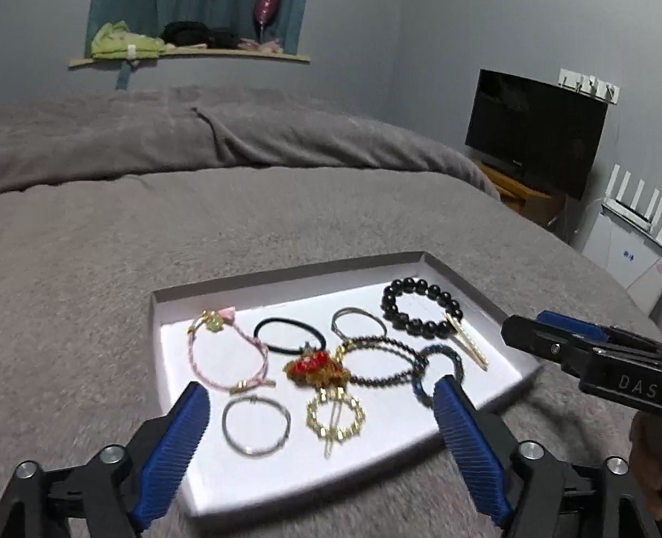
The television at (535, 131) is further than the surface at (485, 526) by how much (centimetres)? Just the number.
107.7
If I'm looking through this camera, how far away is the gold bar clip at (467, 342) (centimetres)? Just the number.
28.8
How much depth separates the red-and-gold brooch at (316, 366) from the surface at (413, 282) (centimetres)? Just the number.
12.6
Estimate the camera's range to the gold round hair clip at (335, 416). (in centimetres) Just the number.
21.6
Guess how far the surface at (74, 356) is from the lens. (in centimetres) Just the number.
21.7
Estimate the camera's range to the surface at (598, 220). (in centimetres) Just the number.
97.6
